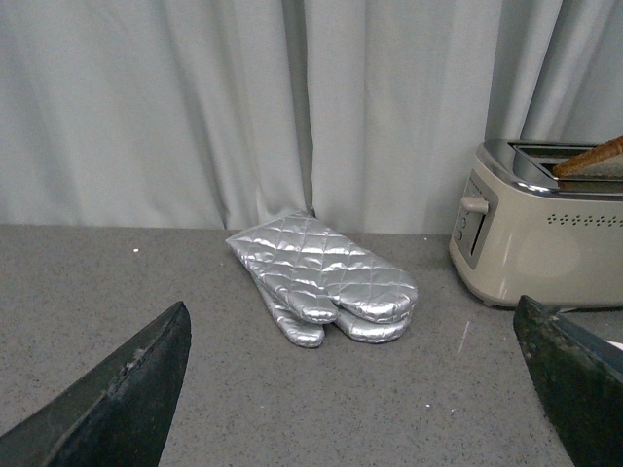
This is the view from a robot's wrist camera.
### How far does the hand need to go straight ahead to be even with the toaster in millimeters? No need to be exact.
309 mm.

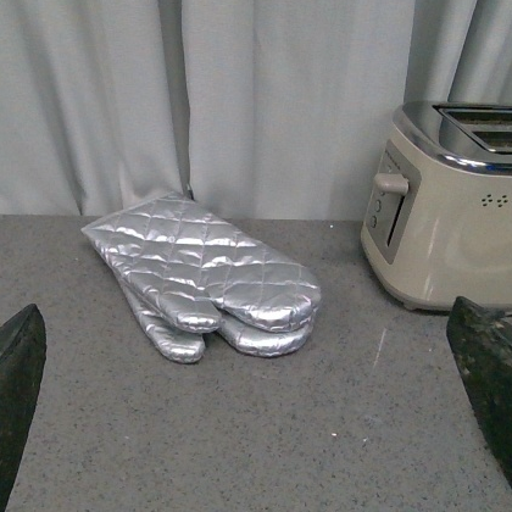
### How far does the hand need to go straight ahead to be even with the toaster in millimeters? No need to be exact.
312 mm.

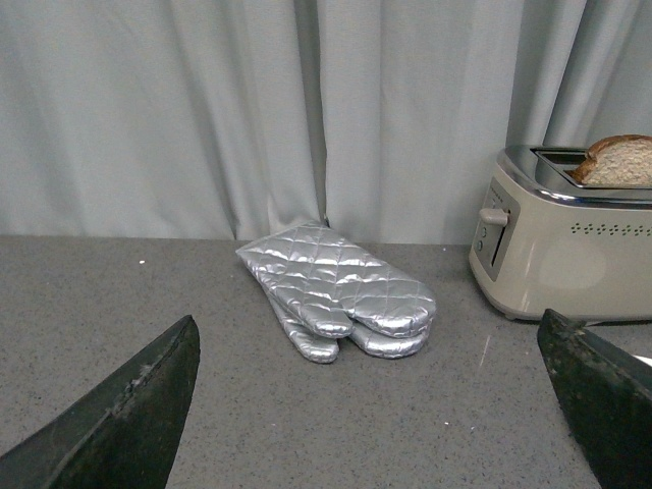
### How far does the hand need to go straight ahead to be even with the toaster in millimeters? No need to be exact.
312 mm.

